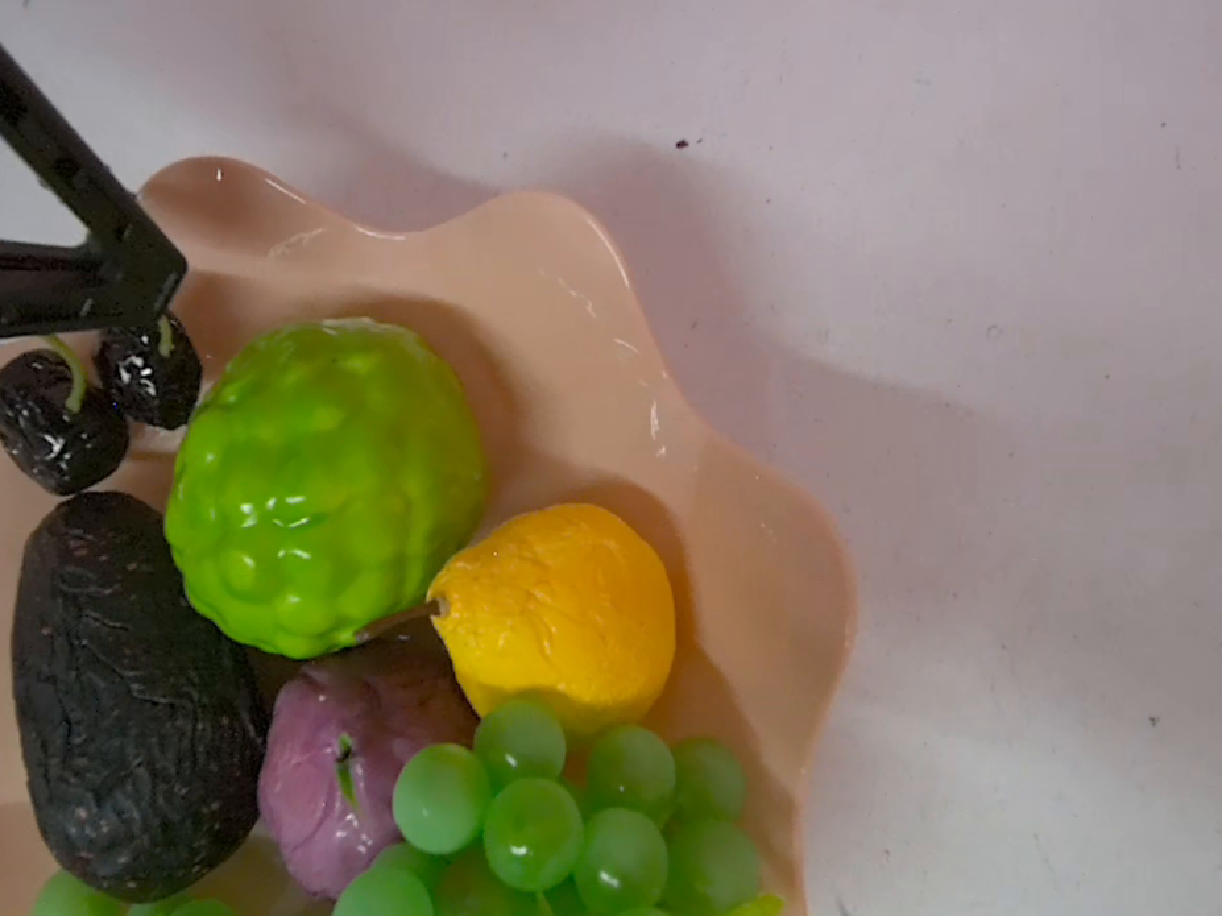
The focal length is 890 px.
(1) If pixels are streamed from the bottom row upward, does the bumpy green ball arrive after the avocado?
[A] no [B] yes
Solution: [B] yes
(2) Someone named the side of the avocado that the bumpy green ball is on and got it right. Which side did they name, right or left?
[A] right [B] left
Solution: [A] right
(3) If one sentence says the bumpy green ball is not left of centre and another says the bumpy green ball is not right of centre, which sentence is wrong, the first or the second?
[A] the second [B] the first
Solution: [B] the first
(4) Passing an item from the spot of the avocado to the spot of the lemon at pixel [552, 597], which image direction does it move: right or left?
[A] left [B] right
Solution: [B] right
